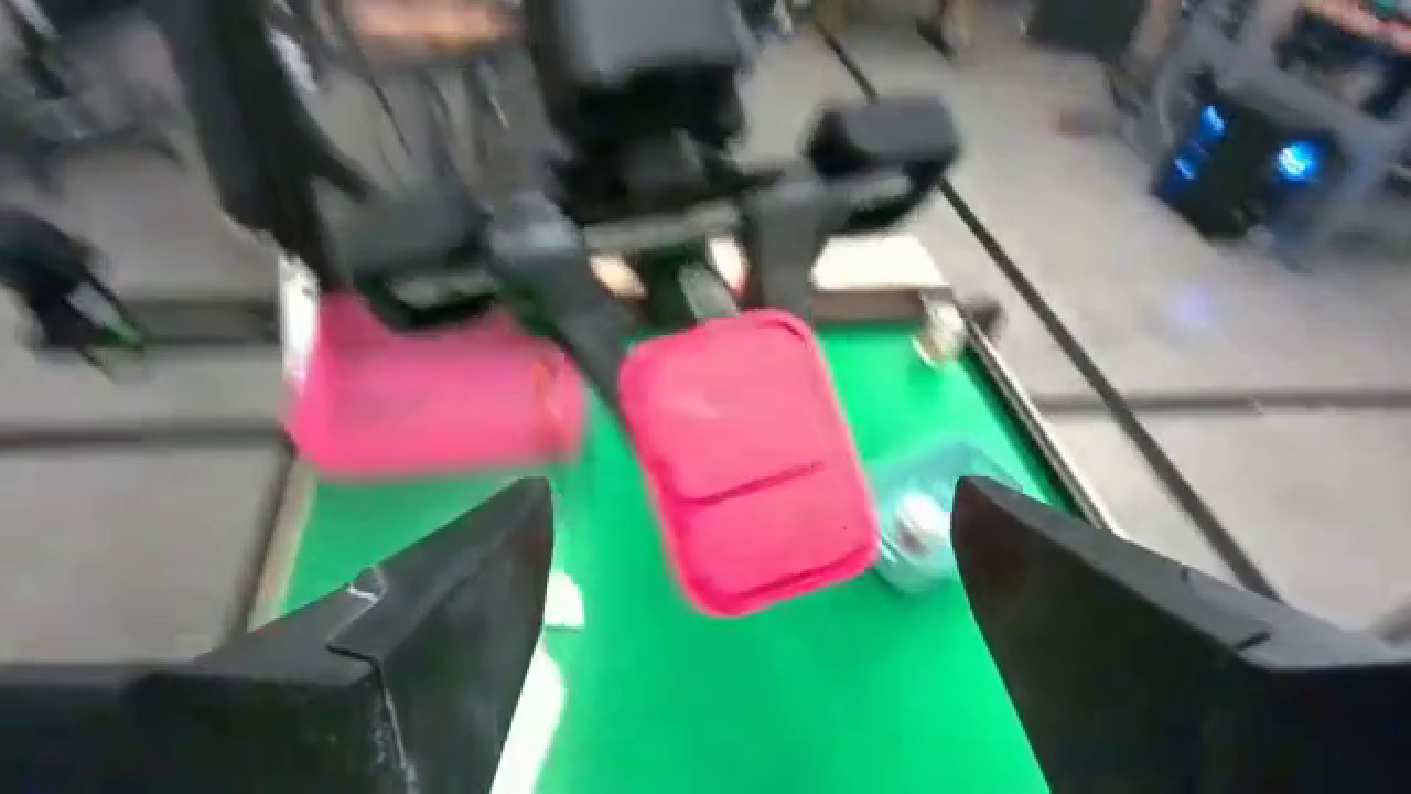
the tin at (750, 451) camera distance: 16.5 centimetres.
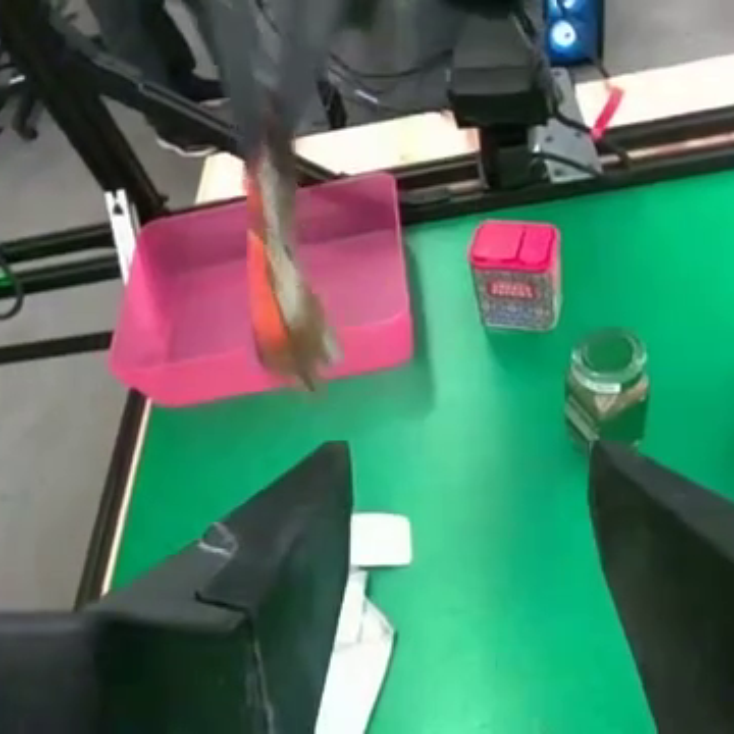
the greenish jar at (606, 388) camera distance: 40.2 centimetres.
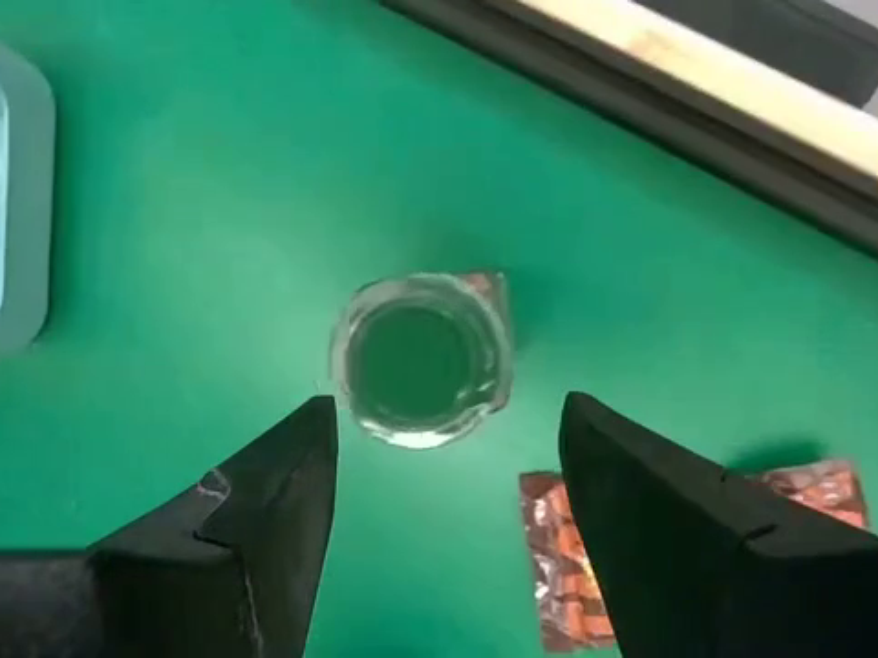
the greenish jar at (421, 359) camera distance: 14.7 centimetres.
